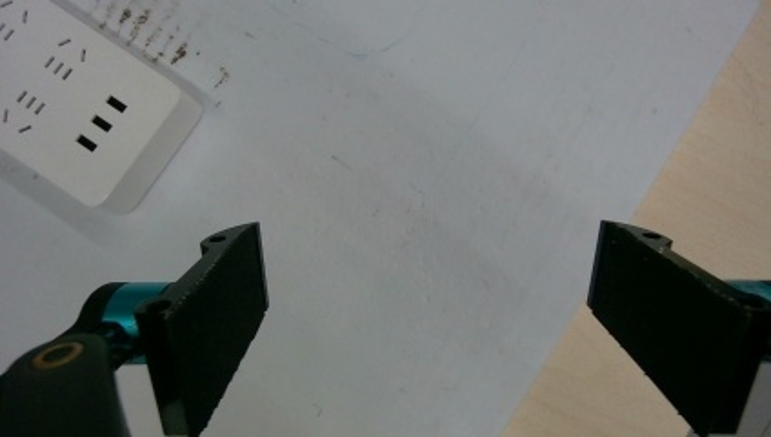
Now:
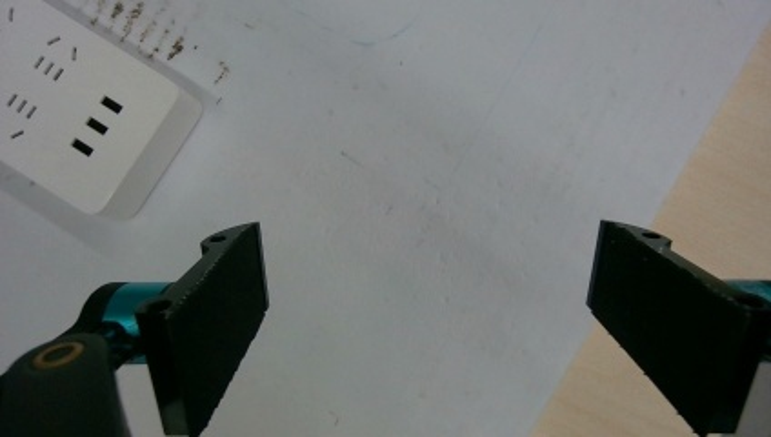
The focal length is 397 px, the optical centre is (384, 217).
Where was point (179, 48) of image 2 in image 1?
[182, 53]
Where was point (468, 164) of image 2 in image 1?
[452, 171]
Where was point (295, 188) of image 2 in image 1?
[287, 189]
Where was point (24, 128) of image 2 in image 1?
[32, 123]
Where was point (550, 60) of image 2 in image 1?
[532, 77]
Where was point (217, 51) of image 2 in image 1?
[218, 58]
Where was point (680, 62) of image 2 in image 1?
[653, 83]
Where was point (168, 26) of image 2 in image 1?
[173, 32]
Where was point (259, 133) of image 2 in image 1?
[255, 136]
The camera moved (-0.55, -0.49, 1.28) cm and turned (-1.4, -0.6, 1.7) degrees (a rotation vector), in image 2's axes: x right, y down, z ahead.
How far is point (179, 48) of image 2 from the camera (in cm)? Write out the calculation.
Same point in image 1: (182, 53)
Lens distortion: small
Corrected for the turn = (182, 53) rotated by (1.4, 0.6, -1.7) degrees = (180, 49)
Disparity in x = 180 - 179 = 1 px, too small to triangulate
Depth by eye: about 24.7 cm
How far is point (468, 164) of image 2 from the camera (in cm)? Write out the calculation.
Same point in image 1: (452, 171)
Lens distortion: small
Corrected for the turn = (452, 171) rotated by (1.4, 0.6, -1.7) degrees = (455, 159)
Disparity in x = 455 - 468 = -13 px
Pixels from centre = 455 - 384 = 71 px
Depth = (focal length * move right - pixels from centre * move ahead) / disparity = (397 * (-0.55) - 71 * 1.28) / (-13) = (-218.35 - 90.88) / (-13) = -309.23 / (-13) = 23.8 cm
